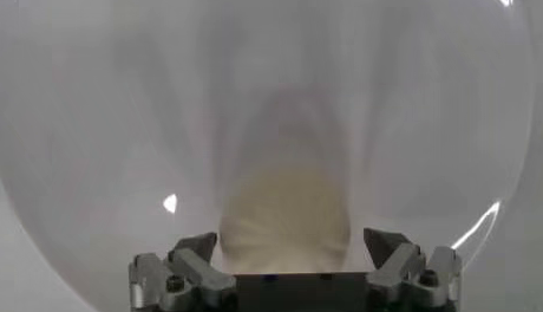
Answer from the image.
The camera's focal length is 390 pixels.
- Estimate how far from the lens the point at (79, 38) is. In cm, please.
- 21.9 centimetres.
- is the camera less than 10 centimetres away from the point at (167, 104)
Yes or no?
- No.
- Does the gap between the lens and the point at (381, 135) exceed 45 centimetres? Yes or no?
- No.
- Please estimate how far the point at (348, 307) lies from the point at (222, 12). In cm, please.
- 17.9 centimetres.
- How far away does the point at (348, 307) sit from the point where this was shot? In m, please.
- 0.145 metres.
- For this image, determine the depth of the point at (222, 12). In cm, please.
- 23.5 centimetres.
